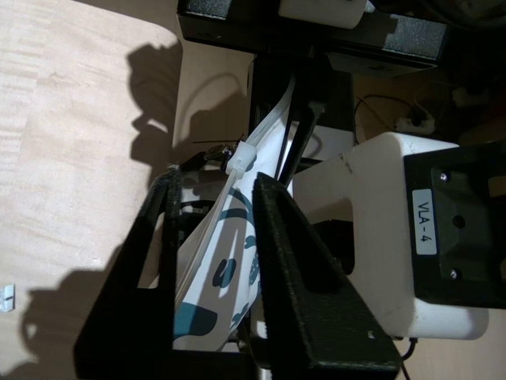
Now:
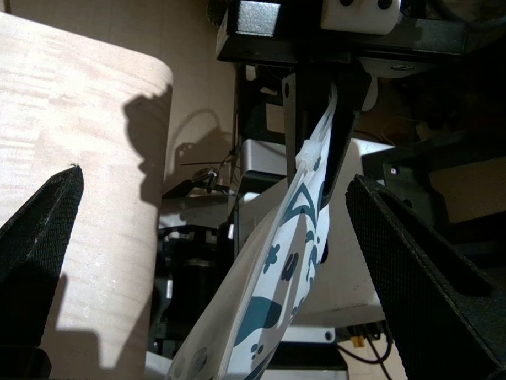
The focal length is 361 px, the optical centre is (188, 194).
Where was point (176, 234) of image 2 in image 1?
[189, 208]
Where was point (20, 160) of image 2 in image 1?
[5, 152]
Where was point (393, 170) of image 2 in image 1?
[443, 176]
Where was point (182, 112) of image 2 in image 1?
[196, 78]
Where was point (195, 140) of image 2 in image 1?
[212, 107]
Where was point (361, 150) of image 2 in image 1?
[403, 149]
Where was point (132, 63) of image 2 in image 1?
[134, 33]
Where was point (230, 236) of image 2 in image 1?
hidden
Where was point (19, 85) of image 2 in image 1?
[3, 63]
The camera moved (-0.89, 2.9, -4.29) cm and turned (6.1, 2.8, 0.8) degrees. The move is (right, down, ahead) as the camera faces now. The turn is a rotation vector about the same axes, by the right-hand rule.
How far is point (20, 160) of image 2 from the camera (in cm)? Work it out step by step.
Match in image 1: (5, 152)
Lens distortion: small
Corrected for the turn = (5, 152) rotated by (-6.1, -2.8, -0.8) degrees = (-17, 193)
Disparity in x = -17 - 20 = -37 px
Pixels from centre = -17 - 188 = -205 px
Depth = (focal length * move right - pixels from centre * move ahead) / disparity = (361 * (-0.89) - (-205) * (-4.29)) / (-37) = (-321.29 - 879.45) / (-37) = -1200.74 / (-37) = 32.5 cm
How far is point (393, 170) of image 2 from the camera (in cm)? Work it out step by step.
Match in image 1: (443, 176)
Lens distortion: small
Corrected for the turn = (443, 176) rotated by (-6.1, -2.8, -0.8) degrees = (417, 211)
Disparity in y = 211 - 170 = 41 px
Pixels from centre = 211 - 194 = 17 px
Depth = (focal length * move down - pixels from centre * move ahead) / disparity = (361 * 2.9 - 17 * (-4.29)) / 41 = (1046.9 - (-72.93)) / 41 = 1119.83 / 41 = 27.3 cm
